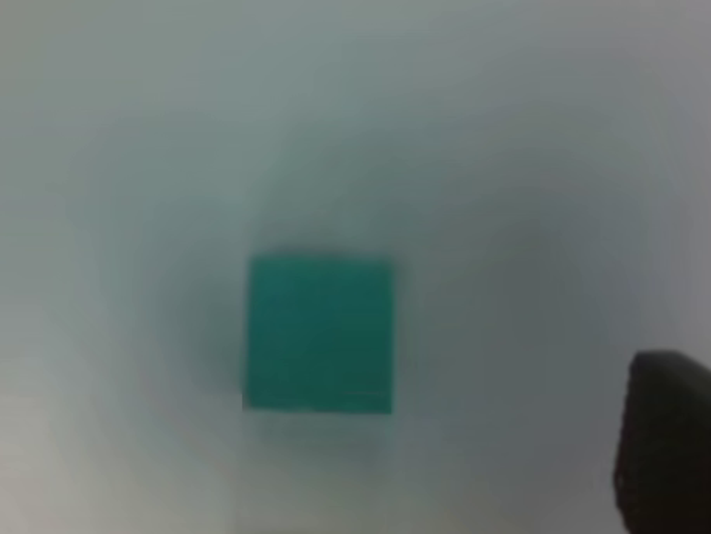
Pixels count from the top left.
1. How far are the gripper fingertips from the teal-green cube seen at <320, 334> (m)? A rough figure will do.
0.14 m
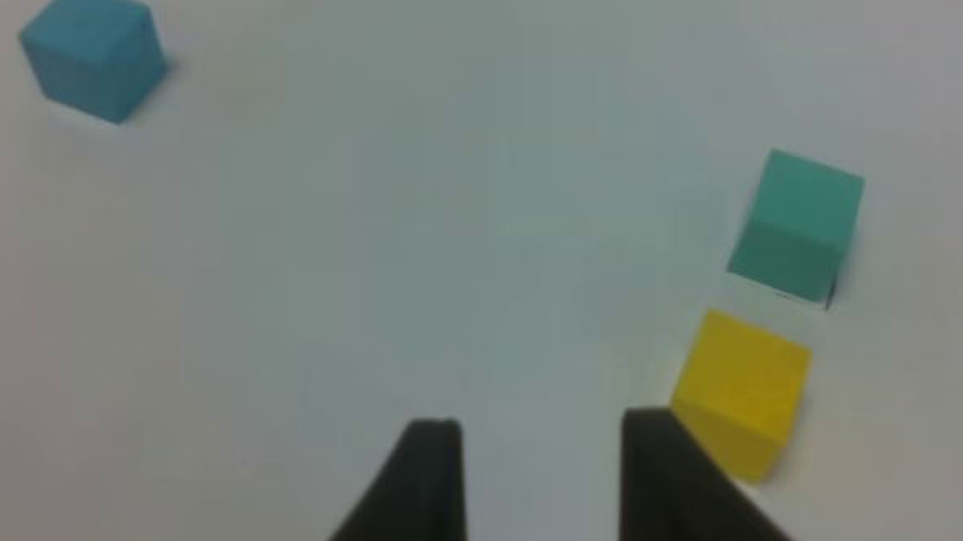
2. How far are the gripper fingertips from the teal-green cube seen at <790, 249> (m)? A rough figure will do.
0.31 m
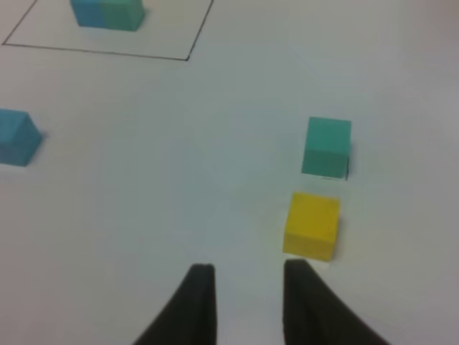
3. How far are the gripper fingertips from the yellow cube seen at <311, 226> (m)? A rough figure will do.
0.25 m
